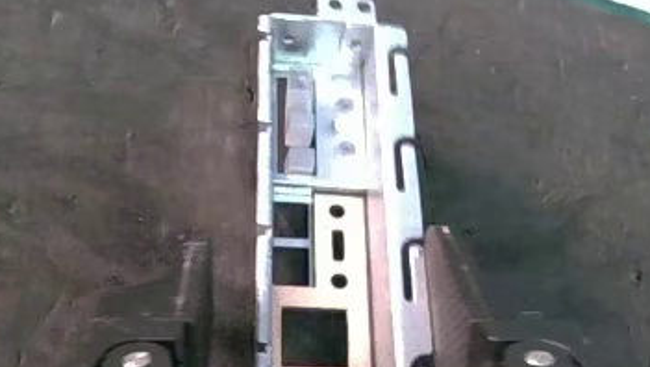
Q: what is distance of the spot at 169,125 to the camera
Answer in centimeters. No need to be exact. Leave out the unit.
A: 20
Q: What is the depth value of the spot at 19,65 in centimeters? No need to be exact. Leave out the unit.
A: 19
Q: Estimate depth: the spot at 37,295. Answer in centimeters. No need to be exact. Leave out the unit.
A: 17
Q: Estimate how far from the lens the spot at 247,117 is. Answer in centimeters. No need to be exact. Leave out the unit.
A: 21
